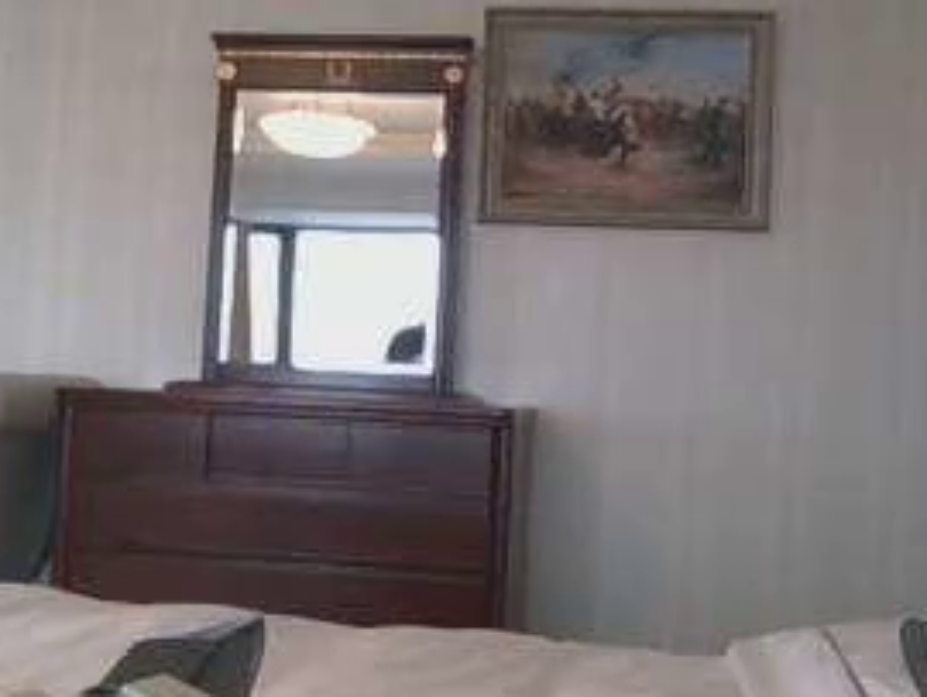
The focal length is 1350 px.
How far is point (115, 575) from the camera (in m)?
3.29
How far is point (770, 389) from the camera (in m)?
3.59
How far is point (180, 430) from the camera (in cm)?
329.6
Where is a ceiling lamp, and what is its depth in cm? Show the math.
Location: (314, 135)
Edges: (258, 124), (370, 142)
Size in the image = √((370 − 258)² + (142 − 124)²) = 113 px
Actual size ≈ 31.8 cm
Depth = focal length × actual size / size in the image = 1350 × 31.8 / 113 = 379.9 cm
